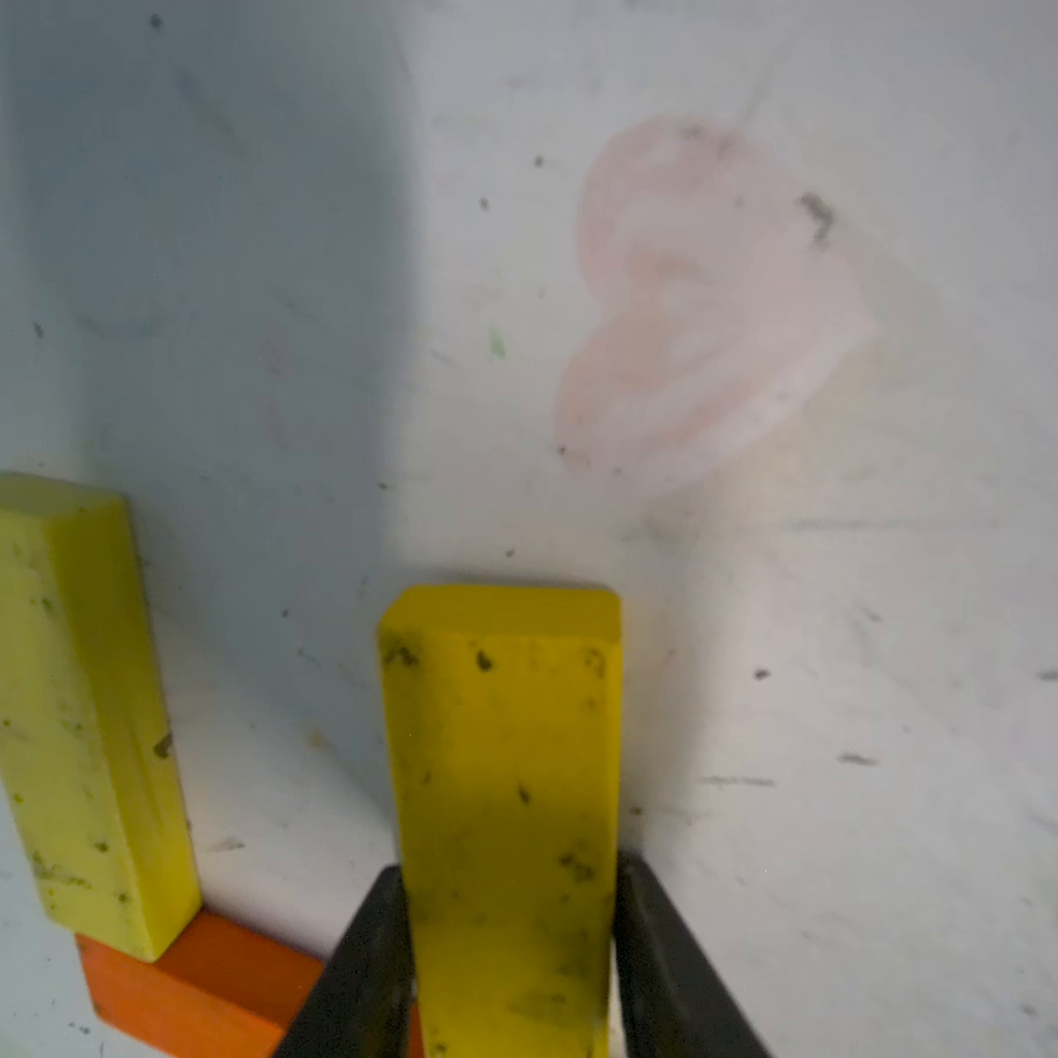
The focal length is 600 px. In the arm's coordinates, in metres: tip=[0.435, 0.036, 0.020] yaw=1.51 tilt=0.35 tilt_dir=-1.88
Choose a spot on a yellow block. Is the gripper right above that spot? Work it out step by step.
Yellow block: at (30, 541)
Where the gripper would land: (504, 888)
Error right in the image ≈ -0.071 m
Error up in the image ≈ 0.051 m
Image right, in the arm's axes = (cos(yaw), sin(yaw)) = (cos(1.51), sin(1.51)) = (0.061, 0.998)
Image up, in the arm's axes = (-sin(yaw), cos(yaw)) = (-0.998, 0.061)
Move = error right × image right + error up × image up = -0.071 × (0.061, 0.998) + 0.051 × (-0.998, 0.061) = (-0.055, -0.068) m
Goal = tip + move = (0.435, 0.036) + (-0.055, -0.068) = (0.380, -0.032) m
Length of the move = √((-0.055)² + (-0.068)²) = 0.087 m
Lined up (within 0.02 m)? 0.087 ≥ 0.02, so no
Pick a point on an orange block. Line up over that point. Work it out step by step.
Orange block: at (212, 1001)
Where the gripper would land: (504, 888)
Error right in the image ≈ -0.057 m
Error up in the image ≈ -0.038 m
Image right, in the arm's axes = (cos(yaw), sin(yaw)) = (cos(1.51), sin(1.51)) = (0.061, 0.998)
Image up, in the arm's axes = (-sin(yaw), cos(yaw)) = (-0.998, 0.061)
Move = error right × image right + error up × image up = -0.057 × (0.061, 0.998) + (-0.038) × (-0.998, 0.061) = (0.034, -0.059) m
Goal = tip + move = (0.435, 0.036) + (0.034, -0.059) = (0.469, -0.023) m
Length of the move = √(0.034² + (-0.059)²) = 0.068 m
Lined up to begin with (within 0.02 m)? 0.068 ≥ 0.02, so no
